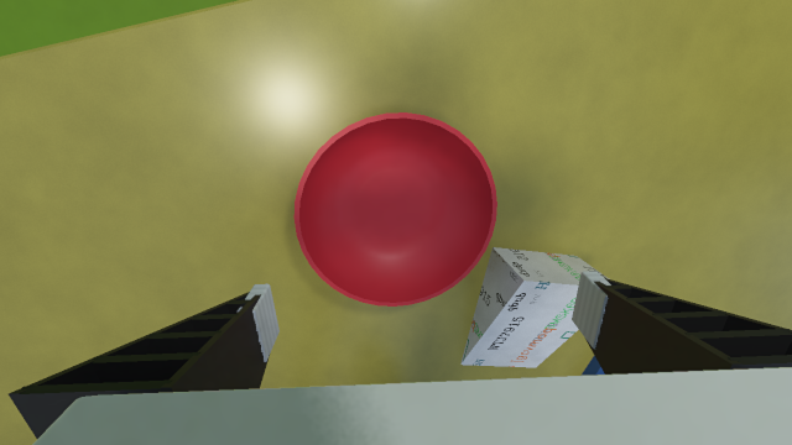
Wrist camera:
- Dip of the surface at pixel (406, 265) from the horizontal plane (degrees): 41
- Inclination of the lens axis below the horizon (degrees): 69
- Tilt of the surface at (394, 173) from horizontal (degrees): 0
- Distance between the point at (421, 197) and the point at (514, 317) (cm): 11.1
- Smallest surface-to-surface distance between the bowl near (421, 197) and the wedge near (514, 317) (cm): 2.5
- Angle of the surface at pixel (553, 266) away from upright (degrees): 0
